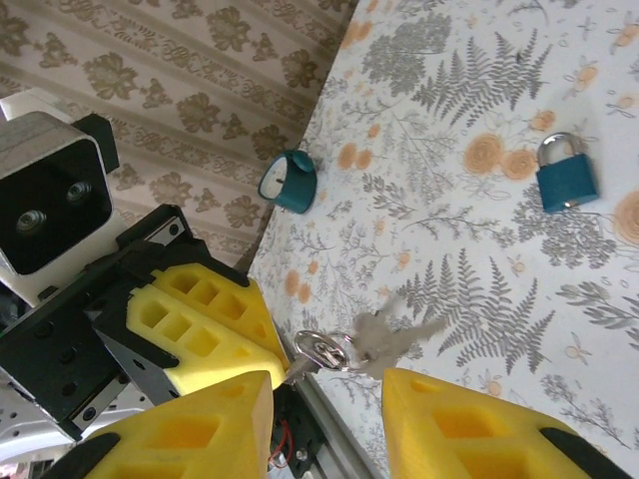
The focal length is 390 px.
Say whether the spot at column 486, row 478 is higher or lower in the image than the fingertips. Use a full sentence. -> The spot at column 486, row 478 is lower in the image.
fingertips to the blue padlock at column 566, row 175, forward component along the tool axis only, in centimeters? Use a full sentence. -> The along-axis distance from the fingertips to the blue padlock at column 566, row 175 works out to 21.1 cm.
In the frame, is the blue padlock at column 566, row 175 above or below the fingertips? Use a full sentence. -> In the frame, the blue padlock at column 566, row 175 is above the fingertips.
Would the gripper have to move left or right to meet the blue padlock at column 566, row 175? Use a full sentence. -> To line up with the blue padlock at column 566, row 175, the gripper must shift right.
